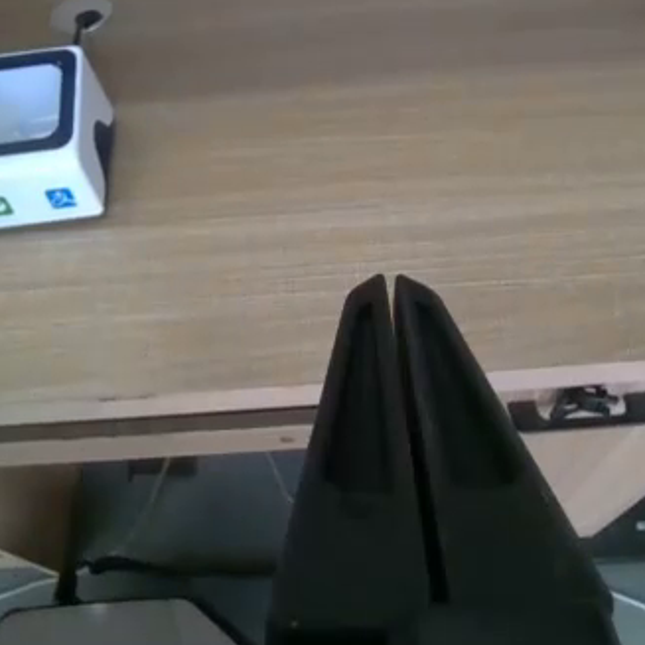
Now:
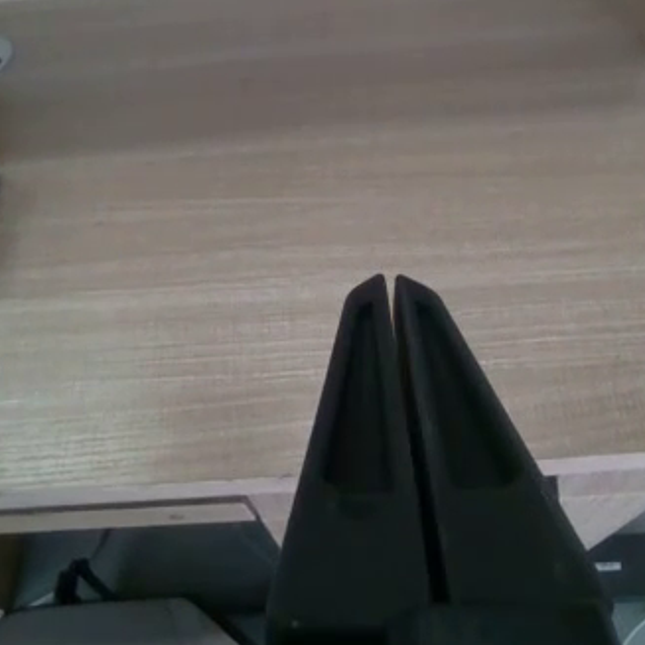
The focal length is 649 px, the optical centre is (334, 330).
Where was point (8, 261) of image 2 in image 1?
[134, 193]
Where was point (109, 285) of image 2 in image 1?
[233, 212]
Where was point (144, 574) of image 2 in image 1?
[198, 538]
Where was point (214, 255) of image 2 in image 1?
[330, 185]
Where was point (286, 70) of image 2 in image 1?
[380, 21]
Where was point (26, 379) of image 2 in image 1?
[164, 296]
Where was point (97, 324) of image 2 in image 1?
[226, 247]
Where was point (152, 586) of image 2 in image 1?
[206, 550]
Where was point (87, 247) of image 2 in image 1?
[208, 180]
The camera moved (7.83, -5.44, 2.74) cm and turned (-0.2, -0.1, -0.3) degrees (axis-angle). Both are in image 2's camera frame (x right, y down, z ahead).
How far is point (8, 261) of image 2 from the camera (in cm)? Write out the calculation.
In image 1: (134, 193)
Lens distortion: small
Without the rotation = (134, 193) rotated by (0.2, 0.1, 0.3) degrees = (136, 190)
Parallax in x = 136 - 8 = 128 px
Pixels from centre = 136 - 334 = -198 px
Depth = (focal length * move right - pixels from centre * move ahead) / parallax = (649 * 7.83 - (-198) * 2.74) / 128 = (5081.67 - (-542.52)) / 128 = 5624.19 / 128 = 43.9 cm
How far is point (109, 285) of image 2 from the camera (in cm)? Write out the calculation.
In image 1: (233, 212)
Lens distortion: small
Without the rotation = (233, 212) rotated by (0.2, 0.1, 0.3) degrees = (235, 209)
Parallax in x = 235 - 109 = 126 px
Pixels from centre = 235 - 334 = -99 px
Depth = (focal length * move right - pixels from centre * move ahead) / parallax = (649 * 7.83 - (-99) * 2.74) / 126 = (5081.67 - (-271.26)) / 126 = 5352.93 / 126 = 42.5 cm
